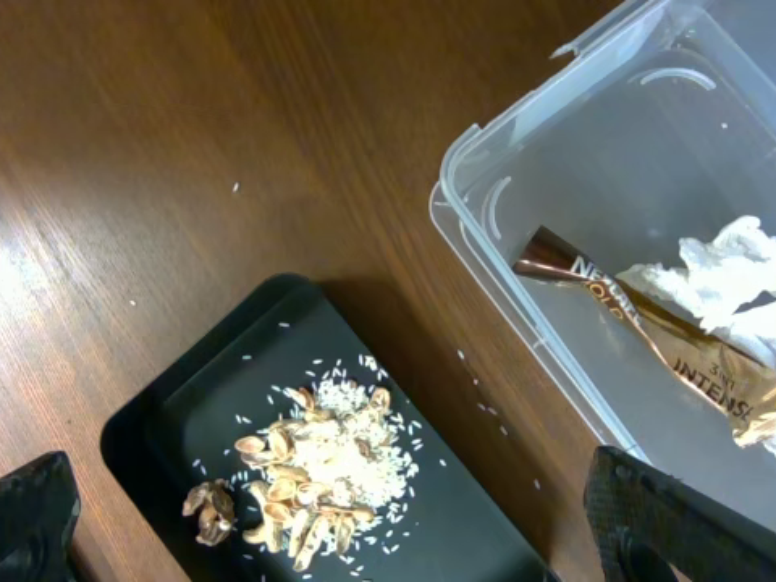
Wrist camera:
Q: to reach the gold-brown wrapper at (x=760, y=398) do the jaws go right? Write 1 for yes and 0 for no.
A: 1
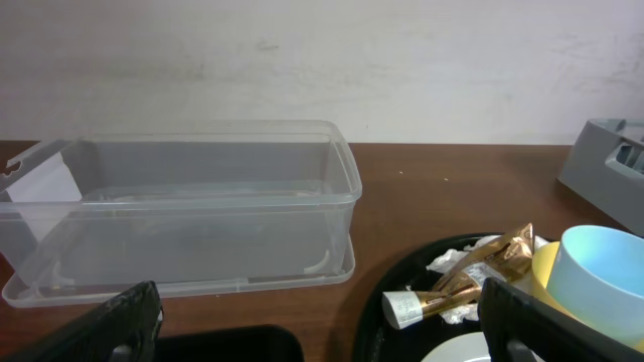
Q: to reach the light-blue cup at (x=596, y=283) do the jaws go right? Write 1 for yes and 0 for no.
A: 1
